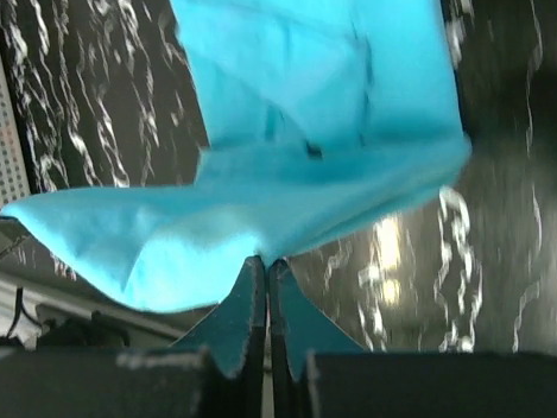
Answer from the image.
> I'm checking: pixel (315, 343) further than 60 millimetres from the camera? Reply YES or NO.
YES.
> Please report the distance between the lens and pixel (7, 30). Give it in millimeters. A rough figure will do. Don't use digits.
Five hundred thirty-three millimetres.
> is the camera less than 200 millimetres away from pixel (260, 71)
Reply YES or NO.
NO.
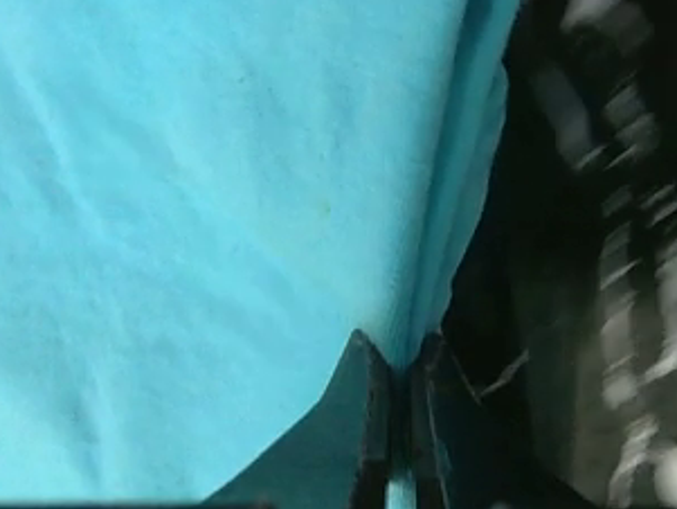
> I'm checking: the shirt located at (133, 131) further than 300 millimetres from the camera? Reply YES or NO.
NO.
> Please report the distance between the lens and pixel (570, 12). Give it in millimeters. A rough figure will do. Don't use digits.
One hundred thirty-nine millimetres.
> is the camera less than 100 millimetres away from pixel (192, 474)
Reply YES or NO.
NO.
